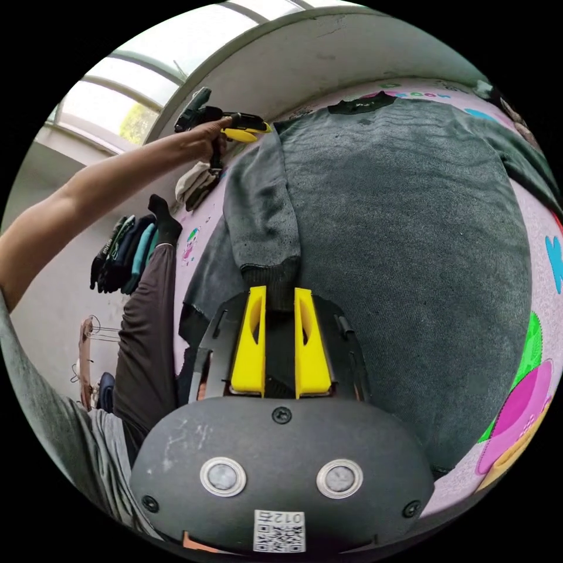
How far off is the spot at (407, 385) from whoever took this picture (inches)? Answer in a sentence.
I'd estimate 4.2 inches.

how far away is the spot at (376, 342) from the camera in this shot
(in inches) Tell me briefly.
About 5.4 inches from the camera.

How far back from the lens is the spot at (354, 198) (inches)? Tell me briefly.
Maybe 7.7 inches.

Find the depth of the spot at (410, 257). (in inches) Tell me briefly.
5.4 inches, roughly.

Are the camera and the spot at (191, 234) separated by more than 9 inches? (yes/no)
yes

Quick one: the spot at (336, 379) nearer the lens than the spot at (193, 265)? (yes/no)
yes

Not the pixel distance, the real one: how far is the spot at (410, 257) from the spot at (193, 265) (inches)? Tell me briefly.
roughly 20.2 inches

